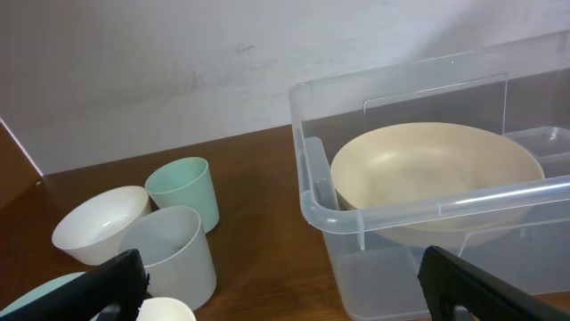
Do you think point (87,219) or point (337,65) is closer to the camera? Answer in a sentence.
Between point (87,219) and point (337,65), the one more in the foreground is point (87,219).
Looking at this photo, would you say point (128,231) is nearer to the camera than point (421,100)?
Yes
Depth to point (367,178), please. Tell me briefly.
The camera's distance to point (367,178) comes out to 14.3 inches.
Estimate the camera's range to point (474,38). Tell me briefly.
The depth of point (474,38) is 22.4 inches.
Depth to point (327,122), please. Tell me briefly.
Point (327,122) sits 15.7 inches from the camera.
